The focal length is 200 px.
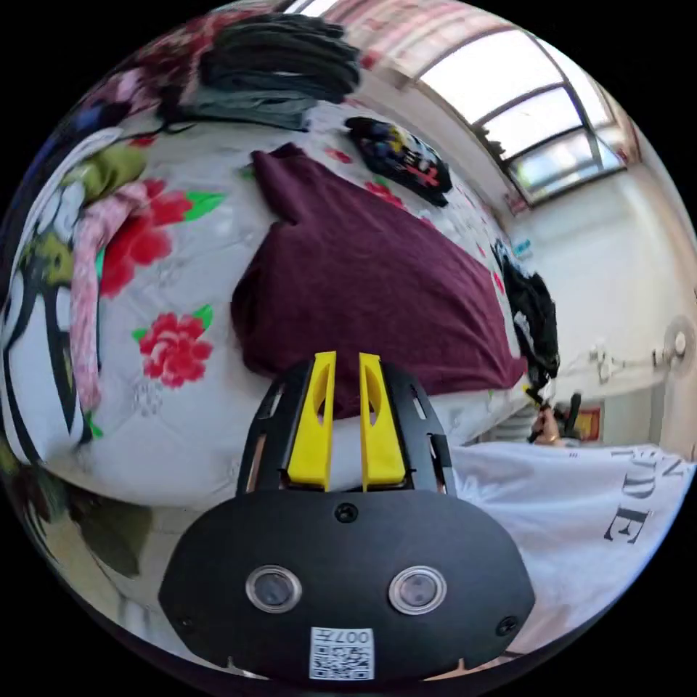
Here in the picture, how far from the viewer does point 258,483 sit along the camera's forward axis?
56 millimetres

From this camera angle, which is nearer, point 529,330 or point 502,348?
point 502,348

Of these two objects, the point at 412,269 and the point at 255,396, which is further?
the point at 412,269

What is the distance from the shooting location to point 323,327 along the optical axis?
245 mm

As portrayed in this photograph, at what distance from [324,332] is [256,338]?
0.082 meters

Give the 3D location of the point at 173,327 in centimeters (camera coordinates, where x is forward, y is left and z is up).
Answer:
(16.0, 17.8, 2.7)

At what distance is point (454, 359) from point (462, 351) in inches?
1.59

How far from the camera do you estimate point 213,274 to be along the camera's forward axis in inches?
7.49

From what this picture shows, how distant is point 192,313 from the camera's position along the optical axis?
0.566ft

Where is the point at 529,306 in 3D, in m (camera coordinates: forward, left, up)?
(0.769, -0.890, 0.235)

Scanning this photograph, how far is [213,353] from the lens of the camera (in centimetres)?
17.9

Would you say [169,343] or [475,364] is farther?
[475,364]

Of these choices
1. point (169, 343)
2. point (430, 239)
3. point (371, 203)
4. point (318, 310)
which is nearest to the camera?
point (169, 343)

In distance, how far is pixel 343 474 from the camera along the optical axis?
0.227m

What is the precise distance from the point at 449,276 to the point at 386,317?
265 millimetres

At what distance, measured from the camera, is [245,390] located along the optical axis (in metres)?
0.189

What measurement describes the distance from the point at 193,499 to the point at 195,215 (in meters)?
0.327

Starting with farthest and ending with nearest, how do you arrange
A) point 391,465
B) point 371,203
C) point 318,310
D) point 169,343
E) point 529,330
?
point 529,330, point 371,203, point 318,310, point 169,343, point 391,465

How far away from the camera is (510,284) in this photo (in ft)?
2.759

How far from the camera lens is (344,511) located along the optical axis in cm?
4.9

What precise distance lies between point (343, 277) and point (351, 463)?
24.7 cm

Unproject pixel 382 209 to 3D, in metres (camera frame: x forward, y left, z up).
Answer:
(0.371, -0.069, 0.308)

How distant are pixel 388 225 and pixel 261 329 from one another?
1.099 ft
